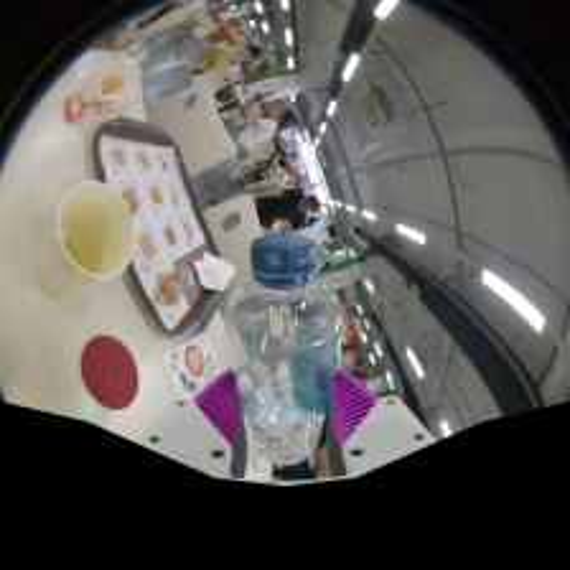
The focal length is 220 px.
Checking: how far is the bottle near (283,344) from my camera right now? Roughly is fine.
It's 85mm away.
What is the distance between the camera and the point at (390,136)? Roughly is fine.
Roughly 3491mm from the viewpoint.
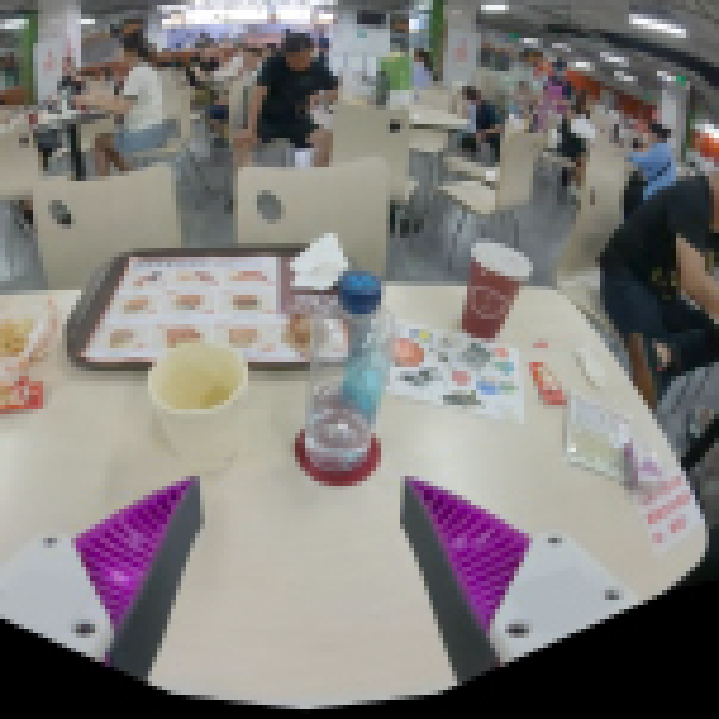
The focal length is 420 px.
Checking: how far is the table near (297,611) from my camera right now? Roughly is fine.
It's 301mm away.
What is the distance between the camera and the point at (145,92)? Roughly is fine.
Roughly 1918mm from the viewpoint.
